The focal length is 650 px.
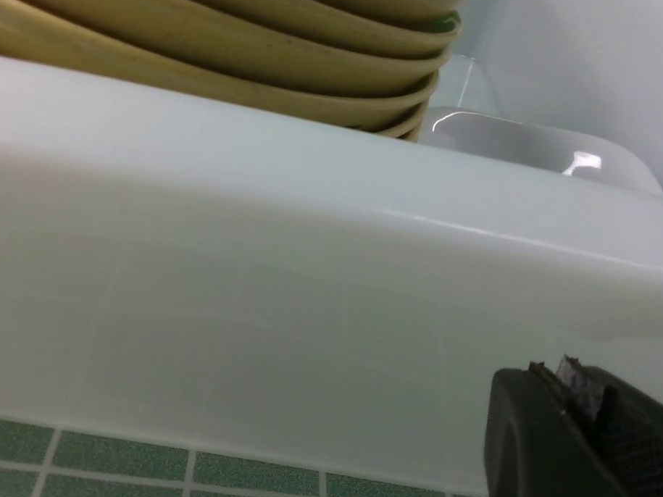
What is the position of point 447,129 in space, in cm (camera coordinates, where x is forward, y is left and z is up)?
(34.7, -6.1, 6.3)

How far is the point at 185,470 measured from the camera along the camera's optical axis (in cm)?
22.2

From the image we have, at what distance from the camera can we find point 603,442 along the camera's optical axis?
9.4 cm

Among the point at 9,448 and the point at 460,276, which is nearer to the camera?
the point at 460,276

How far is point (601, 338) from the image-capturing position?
152 millimetres

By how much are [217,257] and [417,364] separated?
6.0 centimetres

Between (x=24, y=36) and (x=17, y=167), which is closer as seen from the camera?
(x=17, y=167)

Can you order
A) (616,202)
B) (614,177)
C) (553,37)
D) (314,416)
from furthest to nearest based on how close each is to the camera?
(553,37)
(614,177)
(314,416)
(616,202)

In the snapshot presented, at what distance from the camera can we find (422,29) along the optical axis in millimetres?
216

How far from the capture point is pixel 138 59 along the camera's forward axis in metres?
0.165

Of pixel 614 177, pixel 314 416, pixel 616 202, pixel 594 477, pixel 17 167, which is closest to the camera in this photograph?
pixel 594 477

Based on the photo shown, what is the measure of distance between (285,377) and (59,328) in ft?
0.198

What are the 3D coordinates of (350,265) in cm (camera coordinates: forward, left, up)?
(13.9, -0.4, -0.4)

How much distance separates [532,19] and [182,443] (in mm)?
419

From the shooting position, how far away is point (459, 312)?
14.9 cm

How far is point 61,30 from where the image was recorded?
0.159m

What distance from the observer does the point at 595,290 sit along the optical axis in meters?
0.140

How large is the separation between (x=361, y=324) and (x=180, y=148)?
5.9cm

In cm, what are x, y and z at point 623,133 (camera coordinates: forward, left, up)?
(36.6, -15.9, 6.3)

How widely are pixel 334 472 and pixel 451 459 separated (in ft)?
0.141

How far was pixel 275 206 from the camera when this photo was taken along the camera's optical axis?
0.130 metres

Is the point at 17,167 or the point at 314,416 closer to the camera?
the point at 17,167
